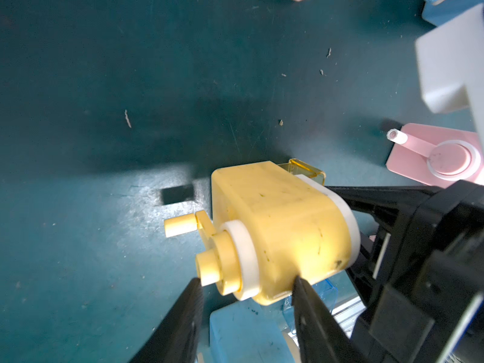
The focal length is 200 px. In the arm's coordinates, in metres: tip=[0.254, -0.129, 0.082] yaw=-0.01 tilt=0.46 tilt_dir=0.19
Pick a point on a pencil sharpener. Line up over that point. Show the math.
Pencil sharpener: pixel (281, 220)
Spot straight below the gripper: (249, 292)
Offset right in the picture ≈ 0.017 m
Offset up in the picture ≈ 0.031 m
Picture right, in the arm's axes = (cos(yaw), sin(yaw)) = (cos(-0.01), sin(-0.01)) = (1.000, -0.010)
Picture up, in the arm's axes = (-sin(yaw), cos(yaw)) = (0.010, 1.000)
Move = offset right × picture right + offset up × picture up = 0.017 × (1.000, -0.010) + 0.031 × (0.010, 1.000) = (0.017, 0.031) m
Goal = tip + move = (0.254, -0.129) + (0.017, 0.031) = (0.271, -0.098) m
Length of the move = √(0.017² + 0.031²) = 0.035 m
Already lined up (within 0.02 m)? 0.035 ≥ 0.02, so no
